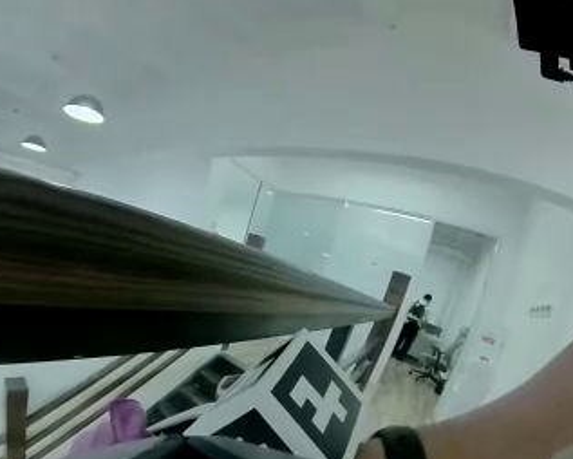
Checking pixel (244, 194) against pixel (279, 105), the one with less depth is pixel (279, 105).
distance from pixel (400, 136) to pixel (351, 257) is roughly 2.14 metres
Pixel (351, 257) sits 4.05 metres from the camera.
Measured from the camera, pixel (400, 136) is 2.22 metres away.
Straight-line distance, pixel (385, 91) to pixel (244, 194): 2.56 metres.
